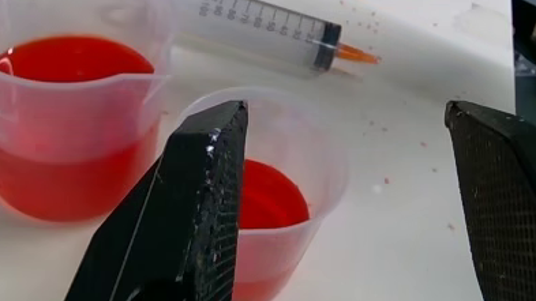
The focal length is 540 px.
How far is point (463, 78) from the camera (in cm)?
43.6
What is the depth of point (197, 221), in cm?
6.5
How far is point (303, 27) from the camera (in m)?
0.381
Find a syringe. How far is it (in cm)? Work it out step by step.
Position in the image: (222, 17)
Edge pixels: (260, 53), (277, 6)
Apparent size = sqrt((277 - 260)^2 + (53 - 6)^2) = 50 px
Real size ≈ 3.6 cm
Depth = focal length * real size / apparent size = 540 * 3.6 / 50 = 38.9 cm
